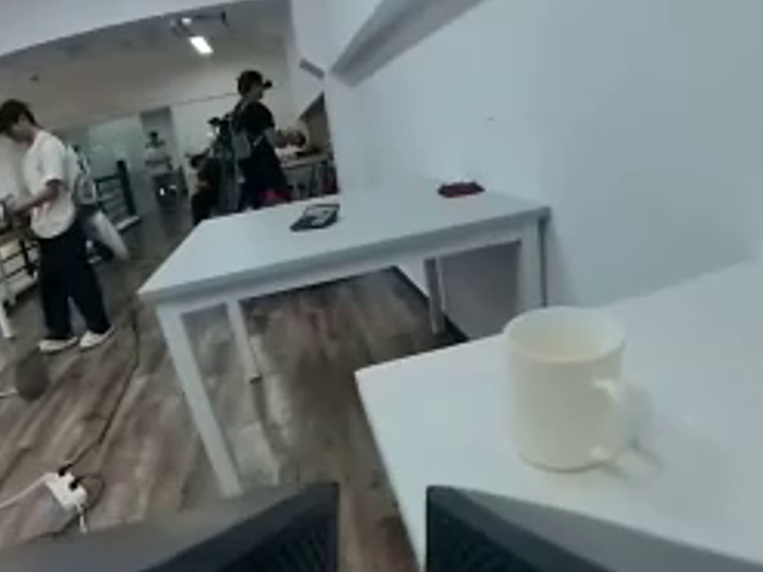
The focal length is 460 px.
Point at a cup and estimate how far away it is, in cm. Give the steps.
Location: (566, 388)
Edges: (507, 395), (621, 383)
Span in pixels = sqrt((621 - 507)^2 + (395 - 383)^2) = 115 px
True span: about 7.5 cm
Depth = focal length * true span / span in pixels = 460 * 7.5 / 115 = 30.0 cm
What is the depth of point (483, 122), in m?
1.370
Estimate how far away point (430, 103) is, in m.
1.777
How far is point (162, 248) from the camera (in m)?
4.316
